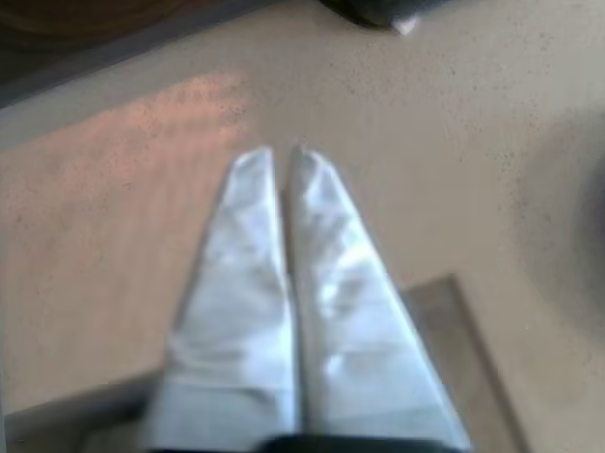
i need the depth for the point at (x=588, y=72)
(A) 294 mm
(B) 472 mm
B
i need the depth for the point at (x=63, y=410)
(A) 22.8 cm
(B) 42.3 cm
B
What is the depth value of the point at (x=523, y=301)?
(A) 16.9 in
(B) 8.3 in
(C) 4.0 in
A
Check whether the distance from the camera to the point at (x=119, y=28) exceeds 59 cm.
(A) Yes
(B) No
B
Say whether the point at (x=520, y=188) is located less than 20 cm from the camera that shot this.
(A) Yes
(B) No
B
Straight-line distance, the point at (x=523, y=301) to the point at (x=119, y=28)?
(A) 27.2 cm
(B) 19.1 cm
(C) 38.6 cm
C
